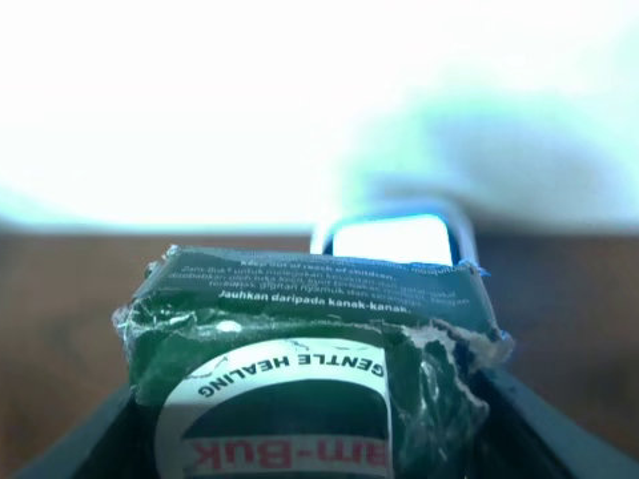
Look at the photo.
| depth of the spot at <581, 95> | 206 millimetres |
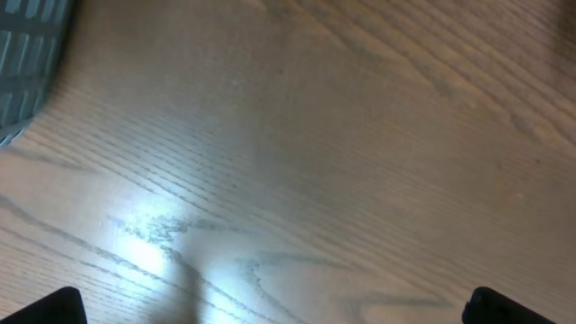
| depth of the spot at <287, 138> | 350 millimetres |
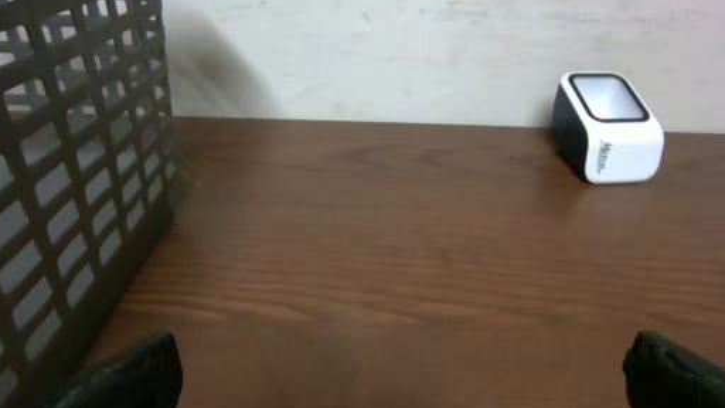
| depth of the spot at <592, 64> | 548 millimetres |
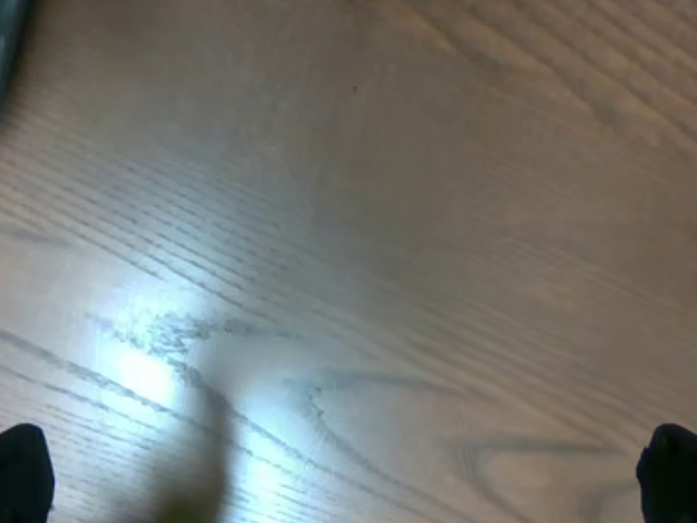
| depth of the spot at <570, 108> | 346 millimetres |
